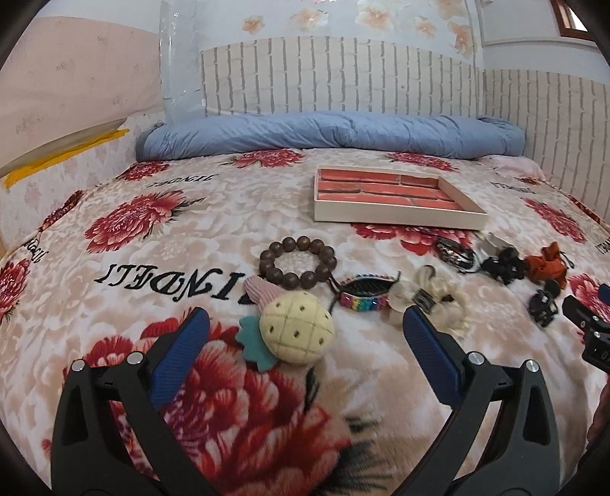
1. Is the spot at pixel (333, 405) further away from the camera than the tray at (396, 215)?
Nope.
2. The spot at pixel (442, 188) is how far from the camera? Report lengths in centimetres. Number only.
52.7
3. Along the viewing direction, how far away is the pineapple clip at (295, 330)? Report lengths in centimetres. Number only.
16.5
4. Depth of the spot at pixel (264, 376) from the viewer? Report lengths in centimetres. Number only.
16.2
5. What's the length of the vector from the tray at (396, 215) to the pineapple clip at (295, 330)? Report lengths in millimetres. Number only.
269
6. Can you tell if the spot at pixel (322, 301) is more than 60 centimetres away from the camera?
Nope.
